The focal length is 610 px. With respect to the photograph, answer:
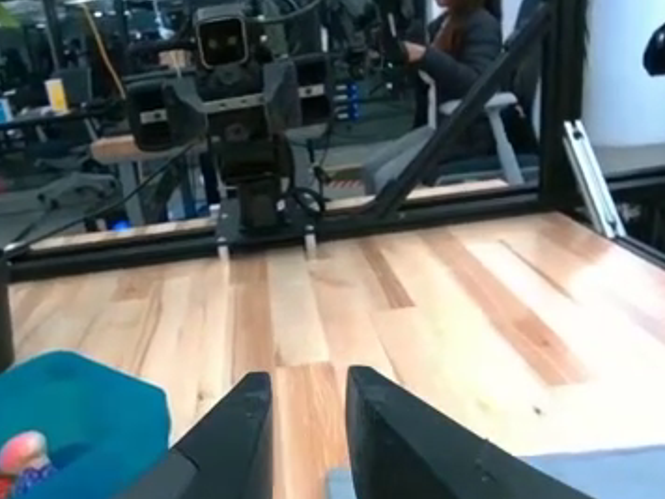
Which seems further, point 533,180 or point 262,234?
point 533,180

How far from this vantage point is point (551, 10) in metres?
0.749

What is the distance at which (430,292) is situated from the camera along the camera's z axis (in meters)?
0.608

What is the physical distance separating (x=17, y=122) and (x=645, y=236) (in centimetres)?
412.8

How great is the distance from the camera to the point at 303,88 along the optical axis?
0.580 metres

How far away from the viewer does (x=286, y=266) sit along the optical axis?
0.716m

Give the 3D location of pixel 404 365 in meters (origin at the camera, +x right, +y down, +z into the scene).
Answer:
(0.054, 0.091, 0.480)

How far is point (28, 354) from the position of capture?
0.540 metres

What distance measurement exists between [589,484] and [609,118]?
481.5cm

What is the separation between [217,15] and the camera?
1.818 feet

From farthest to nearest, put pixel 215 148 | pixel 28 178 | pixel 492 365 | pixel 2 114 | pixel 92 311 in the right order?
pixel 28 178 → pixel 2 114 → pixel 215 148 → pixel 92 311 → pixel 492 365

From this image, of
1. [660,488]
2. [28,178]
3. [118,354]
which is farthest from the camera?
[28,178]

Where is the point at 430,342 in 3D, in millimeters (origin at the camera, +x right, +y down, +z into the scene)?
(79, 78, 511)

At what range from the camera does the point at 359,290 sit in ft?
2.054

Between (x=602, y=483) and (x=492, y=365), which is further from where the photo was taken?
(x=492, y=365)

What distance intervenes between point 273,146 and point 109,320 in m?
0.271

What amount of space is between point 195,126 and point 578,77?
0.483 metres

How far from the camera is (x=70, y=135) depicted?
4631 millimetres

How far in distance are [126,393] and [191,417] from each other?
0.059 meters

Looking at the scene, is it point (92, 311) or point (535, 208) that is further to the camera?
point (535, 208)

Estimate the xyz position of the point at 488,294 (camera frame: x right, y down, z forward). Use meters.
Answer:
(0.145, 0.044, 0.598)

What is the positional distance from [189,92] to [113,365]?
0.252m

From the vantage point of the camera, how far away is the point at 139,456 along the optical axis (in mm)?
308
